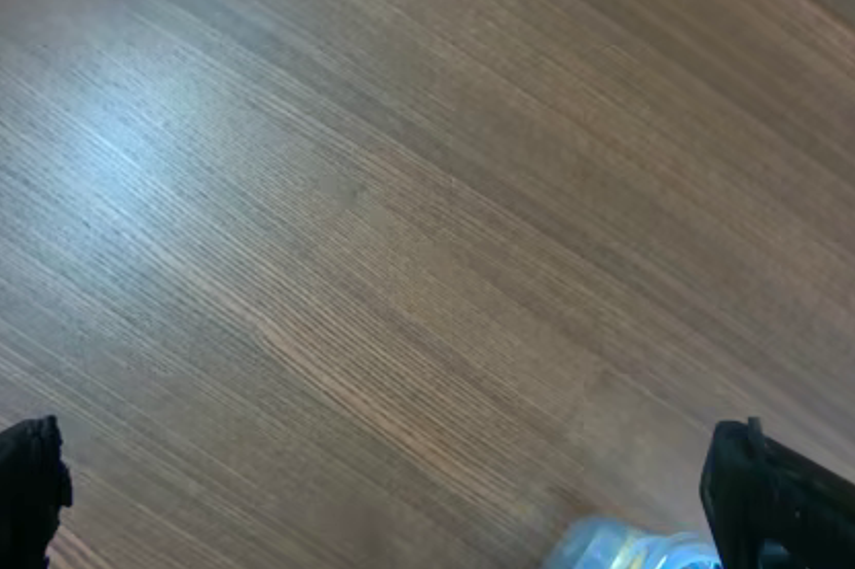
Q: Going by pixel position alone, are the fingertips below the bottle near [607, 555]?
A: no
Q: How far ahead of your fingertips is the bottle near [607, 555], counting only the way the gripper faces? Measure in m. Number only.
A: 0.158
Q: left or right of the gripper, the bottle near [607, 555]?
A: right
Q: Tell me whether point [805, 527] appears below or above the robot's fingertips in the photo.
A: below
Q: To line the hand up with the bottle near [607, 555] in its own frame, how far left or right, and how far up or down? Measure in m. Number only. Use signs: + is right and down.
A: (0.111, 0.230)
